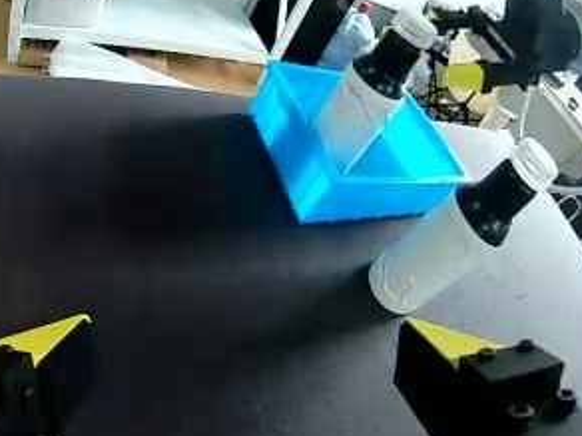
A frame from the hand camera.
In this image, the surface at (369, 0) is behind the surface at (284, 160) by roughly 69.6 inches.
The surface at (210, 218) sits 14.1 inches from the camera.
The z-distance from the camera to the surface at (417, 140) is 21.1 inches.
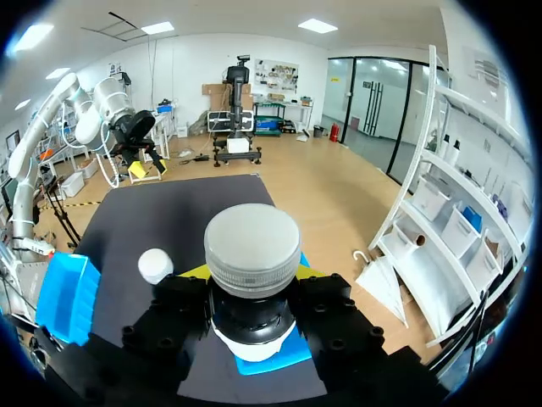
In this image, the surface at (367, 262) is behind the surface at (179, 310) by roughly 48.7 inches.
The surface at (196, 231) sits 18.6 inches from the camera.
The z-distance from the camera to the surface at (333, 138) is 159.1 inches.
